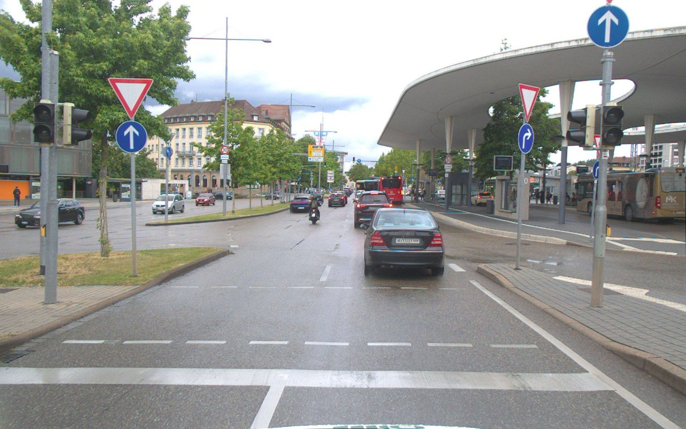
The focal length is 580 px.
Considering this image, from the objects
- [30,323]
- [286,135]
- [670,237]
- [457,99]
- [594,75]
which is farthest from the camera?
[286,135]

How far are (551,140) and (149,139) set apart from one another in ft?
105

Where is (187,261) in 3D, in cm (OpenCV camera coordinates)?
(-371, 112, 1331)

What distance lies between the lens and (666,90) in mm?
33779

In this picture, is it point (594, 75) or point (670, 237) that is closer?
point (670, 237)

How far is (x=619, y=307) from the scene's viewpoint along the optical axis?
8.04 m

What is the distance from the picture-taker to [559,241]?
60.8 ft

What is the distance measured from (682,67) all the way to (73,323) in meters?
28.0

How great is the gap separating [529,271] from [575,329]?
4.72 meters

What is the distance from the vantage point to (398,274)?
11820 mm

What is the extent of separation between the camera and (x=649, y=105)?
3926 cm

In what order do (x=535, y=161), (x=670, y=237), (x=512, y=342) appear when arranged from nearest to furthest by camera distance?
(x=512, y=342) → (x=670, y=237) → (x=535, y=161)

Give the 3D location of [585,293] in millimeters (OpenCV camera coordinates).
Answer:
(3827, 1263, 9304)

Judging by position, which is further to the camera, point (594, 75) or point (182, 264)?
point (594, 75)

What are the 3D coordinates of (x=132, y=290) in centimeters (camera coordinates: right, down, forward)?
(-360, 127, 960)

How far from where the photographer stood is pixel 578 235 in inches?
802

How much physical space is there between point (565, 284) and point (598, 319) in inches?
122

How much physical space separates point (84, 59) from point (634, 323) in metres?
11.7

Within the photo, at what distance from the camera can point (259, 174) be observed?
50.0 m

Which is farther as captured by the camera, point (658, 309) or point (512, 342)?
point (658, 309)

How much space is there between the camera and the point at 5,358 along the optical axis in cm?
577

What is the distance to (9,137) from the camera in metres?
69.6

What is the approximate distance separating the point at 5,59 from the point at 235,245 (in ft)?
28.3
